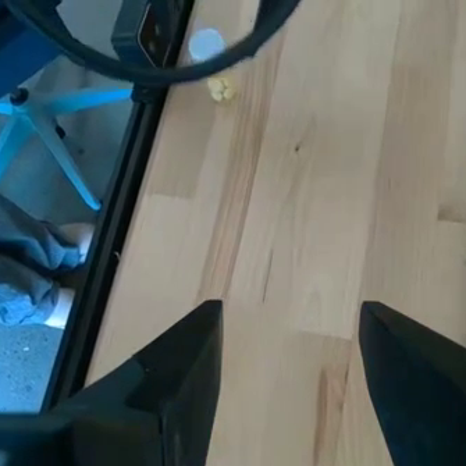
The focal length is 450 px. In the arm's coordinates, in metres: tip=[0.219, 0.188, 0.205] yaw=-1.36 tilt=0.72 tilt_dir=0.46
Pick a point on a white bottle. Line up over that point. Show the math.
White bottle: pixel (206, 41)
Going straight down, the gripper lands at: (333, 375)
Offset right in the picture ≈ -0.077 m
Offset up in the picture ≈ 0.241 m
Picture right, in the arm's axes = (cos(yaw), sin(yaw)) = (cos(-1.36), sin(-1.36)) = (0.209, -0.978)
Picture up, in the arm's axes = (-sin(yaw), cos(yaw)) = (0.978, 0.209)
Move = offset right × picture right + offset up × picture up = -0.077 × (0.209, -0.978) + 0.241 × (0.978, 0.209) = (0.220, 0.126) m
Goal = tip + move = (0.219, 0.188) + (0.220, 0.126) = (0.439, 0.314) m
Length of the move = √(0.220² + 0.126²) = 0.254 m
Already lined up (within 0.02 m)? 0.254 ≥ 0.02, so no
